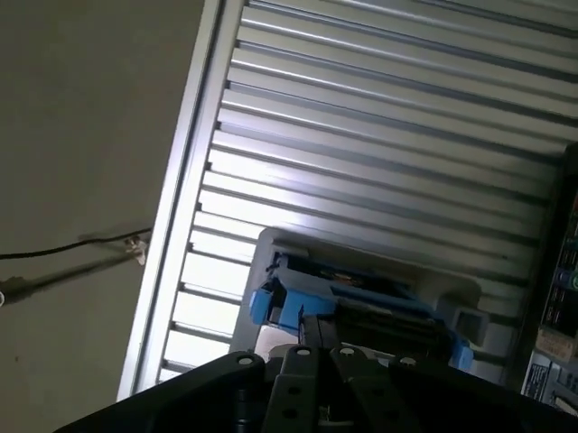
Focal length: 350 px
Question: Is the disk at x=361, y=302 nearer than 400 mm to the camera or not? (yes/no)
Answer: Yes.

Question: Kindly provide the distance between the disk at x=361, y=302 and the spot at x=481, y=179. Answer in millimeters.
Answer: 208 mm.

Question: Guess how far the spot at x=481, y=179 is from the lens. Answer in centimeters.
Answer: 33.2 cm.

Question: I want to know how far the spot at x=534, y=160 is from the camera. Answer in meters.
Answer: 0.331 m.

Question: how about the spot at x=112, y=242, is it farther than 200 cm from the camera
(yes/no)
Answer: No.

